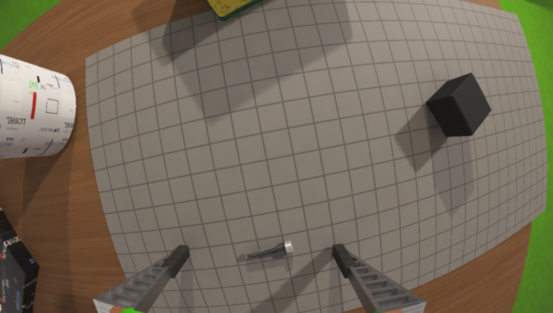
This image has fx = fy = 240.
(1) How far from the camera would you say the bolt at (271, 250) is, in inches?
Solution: 6.0
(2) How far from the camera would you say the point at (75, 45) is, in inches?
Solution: 6.0
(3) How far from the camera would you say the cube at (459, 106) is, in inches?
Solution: 4.9
